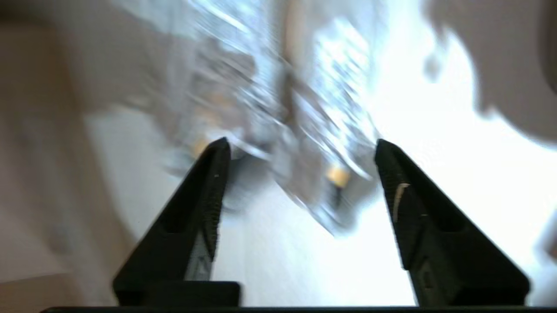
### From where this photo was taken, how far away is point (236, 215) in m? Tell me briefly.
About 0.400 m from the camera.

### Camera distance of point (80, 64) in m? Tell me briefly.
Maybe 0.258 m.

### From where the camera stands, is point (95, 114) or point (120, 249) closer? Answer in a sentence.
It's point (95, 114).

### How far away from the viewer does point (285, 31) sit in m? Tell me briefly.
0.243 m.

